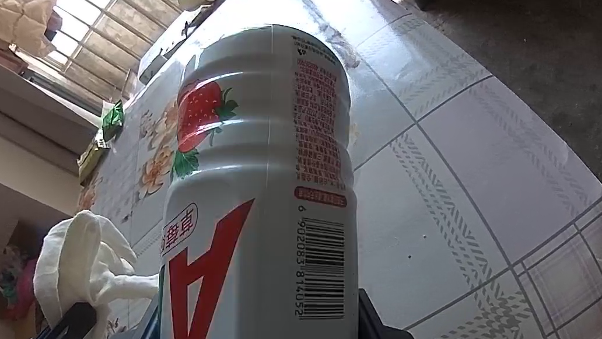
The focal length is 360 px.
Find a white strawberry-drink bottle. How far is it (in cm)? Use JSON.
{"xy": [259, 312], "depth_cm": 8.1}
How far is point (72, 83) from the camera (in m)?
2.155
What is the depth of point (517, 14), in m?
0.606
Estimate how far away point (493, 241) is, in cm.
12.4
